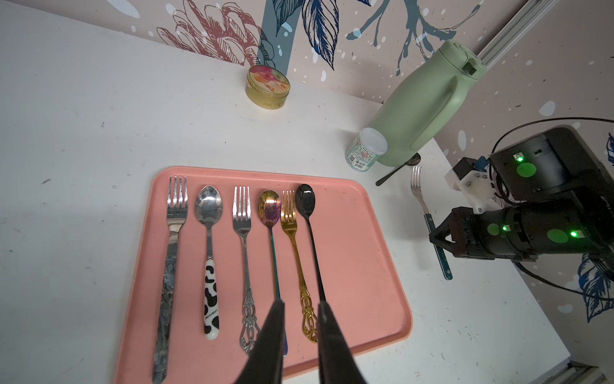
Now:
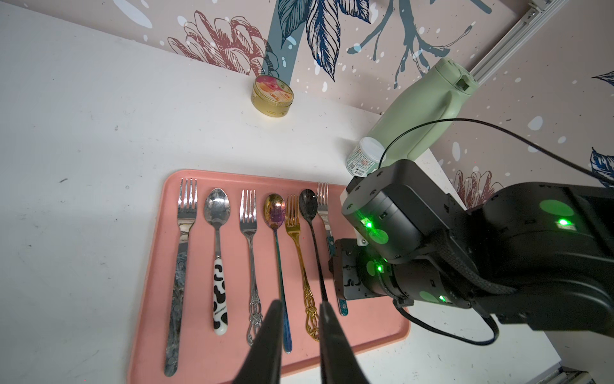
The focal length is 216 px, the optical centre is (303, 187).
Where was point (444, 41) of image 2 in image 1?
[450, 23]
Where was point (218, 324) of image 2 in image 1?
[209, 328]
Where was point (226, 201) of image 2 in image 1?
[218, 198]
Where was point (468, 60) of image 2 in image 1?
[475, 43]
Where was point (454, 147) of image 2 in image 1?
[459, 136]
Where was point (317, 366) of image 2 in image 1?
[314, 369]
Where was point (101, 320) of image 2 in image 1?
[86, 327]
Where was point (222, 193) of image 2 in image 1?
[213, 191]
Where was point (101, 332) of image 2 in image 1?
[86, 339]
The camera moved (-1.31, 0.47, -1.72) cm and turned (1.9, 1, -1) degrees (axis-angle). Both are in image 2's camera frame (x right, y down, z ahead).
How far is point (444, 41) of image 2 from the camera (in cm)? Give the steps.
Match in image 1: (450, 23)
Lens distortion: small, but non-square pixels can throw off triangulation
Depth by eye ≈ 64.5 cm
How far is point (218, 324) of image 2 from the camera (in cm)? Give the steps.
Match in image 1: (209, 328)
Lens distortion: small, but non-square pixels can throw off triangulation
Depth by eye ≈ 24.6 cm
